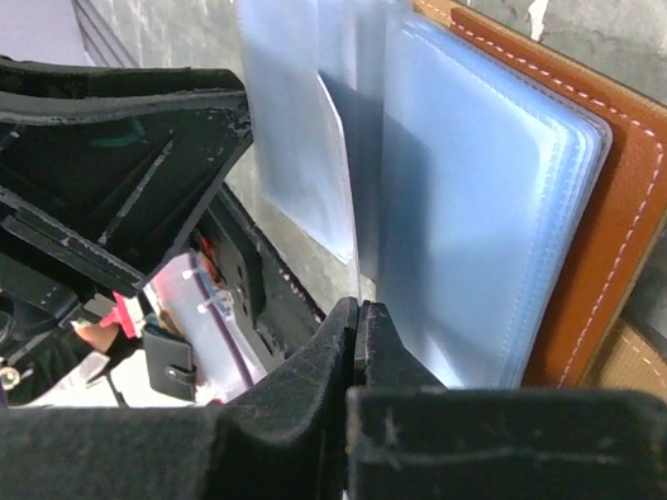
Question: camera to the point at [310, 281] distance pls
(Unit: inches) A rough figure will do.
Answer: It's roughly 10 in from the lens.

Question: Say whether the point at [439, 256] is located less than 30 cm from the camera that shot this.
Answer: yep

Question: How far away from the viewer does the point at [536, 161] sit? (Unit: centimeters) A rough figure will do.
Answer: I'd estimate 9 cm.

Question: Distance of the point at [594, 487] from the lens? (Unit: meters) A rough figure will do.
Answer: 0.03 m from the camera.

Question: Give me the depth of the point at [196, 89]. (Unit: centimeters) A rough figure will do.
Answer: The point at [196, 89] sits about 22 cm away.

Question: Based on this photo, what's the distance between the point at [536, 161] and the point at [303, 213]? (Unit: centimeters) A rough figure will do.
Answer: roughly 13 cm

